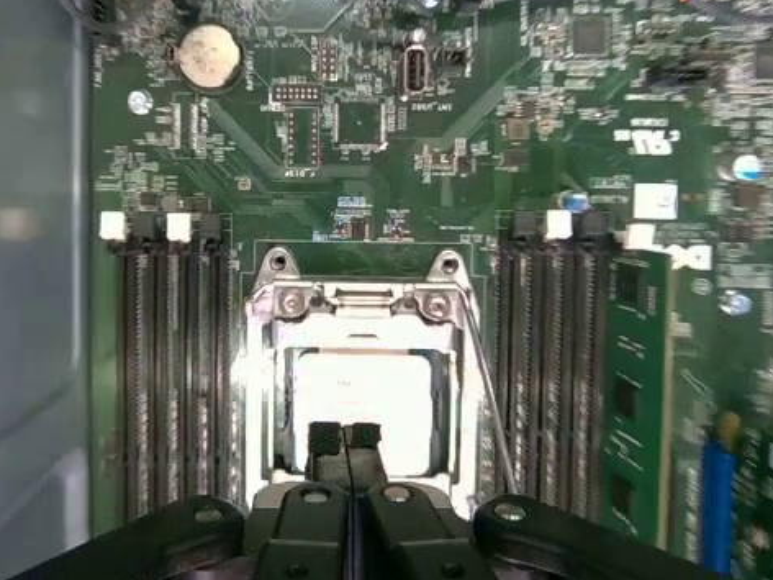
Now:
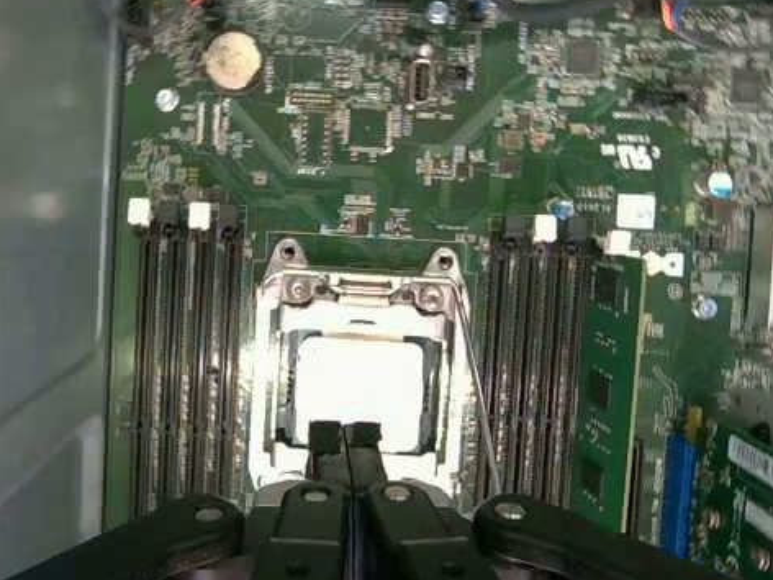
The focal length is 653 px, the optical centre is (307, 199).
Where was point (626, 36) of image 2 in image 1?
[636, 11]
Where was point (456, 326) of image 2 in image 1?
[465, 335]
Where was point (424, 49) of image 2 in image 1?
[417, 35]
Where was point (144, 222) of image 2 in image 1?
[119, 236]
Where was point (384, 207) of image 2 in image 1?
[380, 208]
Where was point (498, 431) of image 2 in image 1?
[516, 447]
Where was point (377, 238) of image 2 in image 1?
[375, 242]
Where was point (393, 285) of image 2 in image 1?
[395, 294]
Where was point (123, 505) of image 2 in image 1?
hidden
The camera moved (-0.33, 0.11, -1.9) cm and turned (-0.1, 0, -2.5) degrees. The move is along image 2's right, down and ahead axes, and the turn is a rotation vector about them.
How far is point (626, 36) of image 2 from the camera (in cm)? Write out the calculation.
In image 1: (636, 11)
Lens distortion: small
Without the rotation = (636, 11) rotated by (0.1, 0, 2.5) degrees = (644, 24)
Parallax in x = 644 - 626 = 18 px
Pixels from centre = 644 - 307 = 337 px
Depth = (focal length * move right - pixels from centre * move ahead) / parallax = (653 * (-0.33) - 337 * (-1.9)) / 18 = (-215.49 - (-640.3)) / 18 = 424.81 / 18 = 23.6 cm
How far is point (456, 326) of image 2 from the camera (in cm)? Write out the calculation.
In image 1: (465, 335)
Lens distortion: small
Without the rotation = (465, 335) rotated by (0.1, 0, 2.5) degrees = (459, 341)
Parallax in y = 341 - 326 = 15 px
Pixels from centre = 341 - 199 = 142 px
Depth = (focal length * move down - pixels from centre * move ahead) / parallax = (653 * 0.11 - 142 * (-1.9)) / 15 = (71.83 - (-269.8)) / 15 = 341.63 / 15 = 22.8 cm
